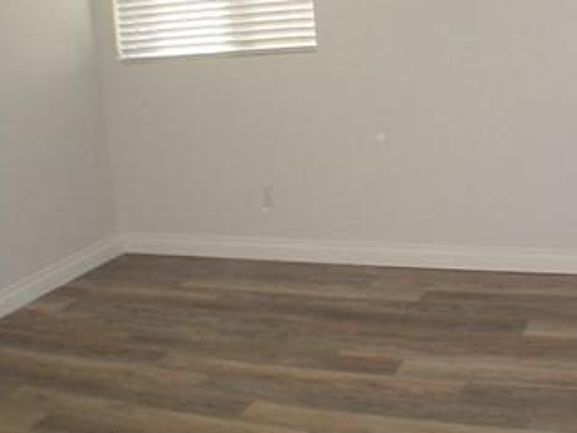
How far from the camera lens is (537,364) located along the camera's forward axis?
9.47 ft

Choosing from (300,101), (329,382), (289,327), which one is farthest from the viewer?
(300,101)

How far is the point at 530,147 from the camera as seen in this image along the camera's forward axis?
369 centimetres

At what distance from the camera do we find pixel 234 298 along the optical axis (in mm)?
3884

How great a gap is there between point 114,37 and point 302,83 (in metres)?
1.12

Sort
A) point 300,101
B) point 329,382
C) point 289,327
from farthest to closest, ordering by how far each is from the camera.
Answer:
point 300,101, point 289,327, point 329,382

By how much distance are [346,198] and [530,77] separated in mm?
1088

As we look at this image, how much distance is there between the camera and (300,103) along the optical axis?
4.15 metres

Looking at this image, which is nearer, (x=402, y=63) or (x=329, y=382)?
(x=329, y=382)

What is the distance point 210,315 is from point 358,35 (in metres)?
1.47

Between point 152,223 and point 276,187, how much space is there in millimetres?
813

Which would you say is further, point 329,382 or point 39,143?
point 39,143

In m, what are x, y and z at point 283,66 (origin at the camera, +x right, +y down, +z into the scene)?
(-0.02, -0.75, 4.14)

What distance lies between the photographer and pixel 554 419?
8.23 ft

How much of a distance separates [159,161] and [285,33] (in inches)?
40.1

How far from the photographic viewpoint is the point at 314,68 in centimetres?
407

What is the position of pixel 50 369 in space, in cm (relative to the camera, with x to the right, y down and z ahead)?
(-91, 59, 330)

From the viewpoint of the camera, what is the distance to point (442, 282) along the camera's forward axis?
12.6 ft

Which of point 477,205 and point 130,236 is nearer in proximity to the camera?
point 477,205

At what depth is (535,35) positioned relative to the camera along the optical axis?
357 centimetres

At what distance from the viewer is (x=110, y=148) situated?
4683 mm

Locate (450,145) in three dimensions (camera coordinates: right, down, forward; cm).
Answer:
(76, -33, 385)

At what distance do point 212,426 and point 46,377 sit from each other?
2.80 feet
